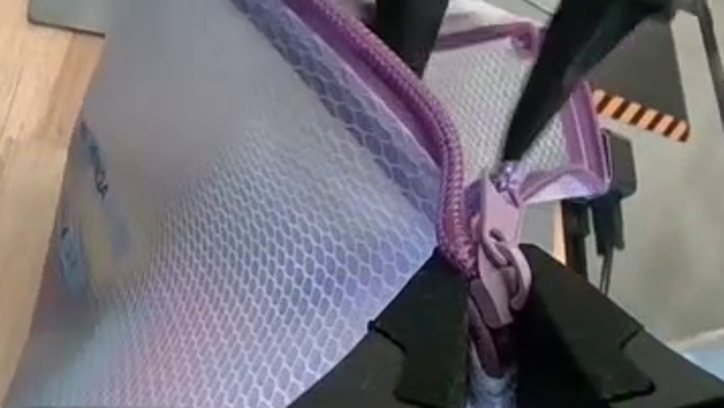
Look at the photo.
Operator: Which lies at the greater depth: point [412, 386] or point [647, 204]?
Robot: point [647, 204]
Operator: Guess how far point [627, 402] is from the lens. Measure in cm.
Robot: 5.8 centimeters
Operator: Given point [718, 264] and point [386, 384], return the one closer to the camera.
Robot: point [386, 384]
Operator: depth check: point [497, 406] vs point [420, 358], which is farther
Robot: point [497, 406]
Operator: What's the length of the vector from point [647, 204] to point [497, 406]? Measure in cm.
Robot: 187.8 centimeters
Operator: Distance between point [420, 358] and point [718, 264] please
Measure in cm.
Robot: 206.0 centimeters
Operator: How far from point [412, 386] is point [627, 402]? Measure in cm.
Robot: 1.9 centimeters
